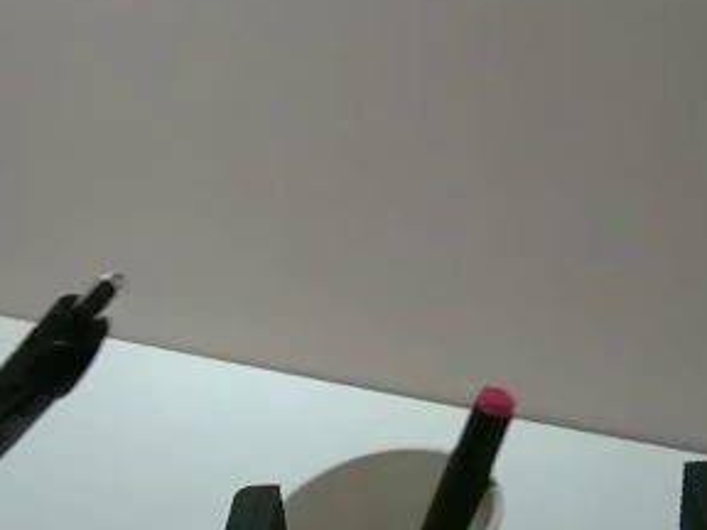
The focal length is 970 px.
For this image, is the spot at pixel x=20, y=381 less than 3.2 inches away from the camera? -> No.
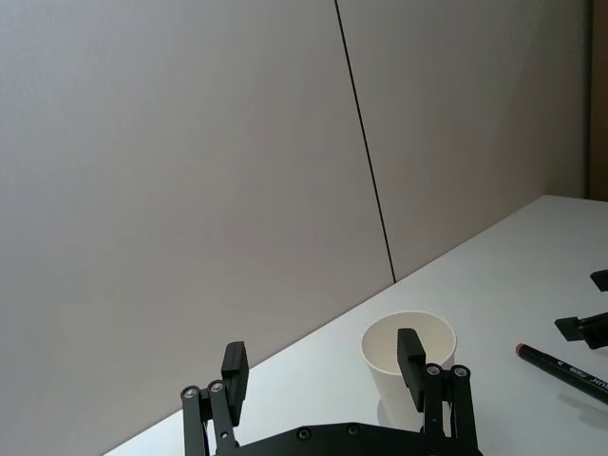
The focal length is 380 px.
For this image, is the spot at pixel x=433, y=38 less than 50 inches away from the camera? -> Yes.
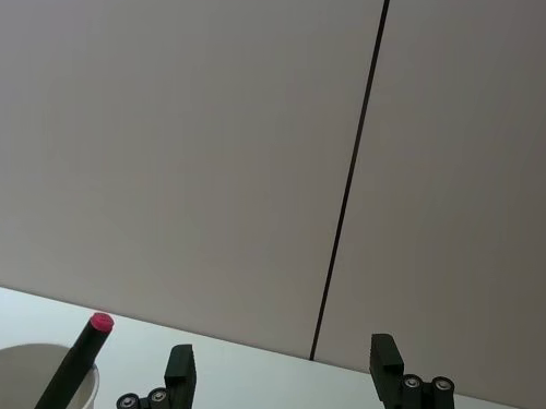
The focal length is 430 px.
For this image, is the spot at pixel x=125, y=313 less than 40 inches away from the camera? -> Yes.
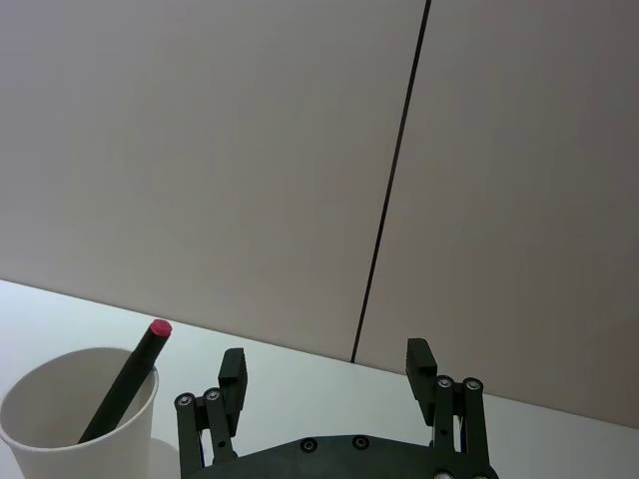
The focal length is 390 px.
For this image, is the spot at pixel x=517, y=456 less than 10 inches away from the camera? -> No.
